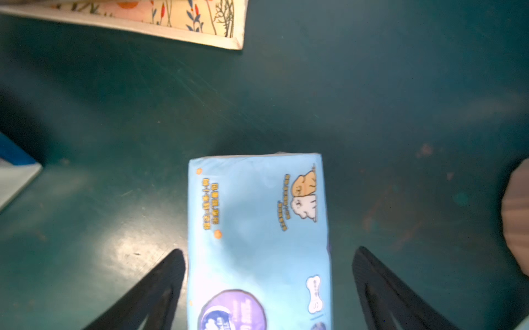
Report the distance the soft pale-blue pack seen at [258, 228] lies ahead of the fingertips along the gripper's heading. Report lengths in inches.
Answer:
Looks like 0.9 in.
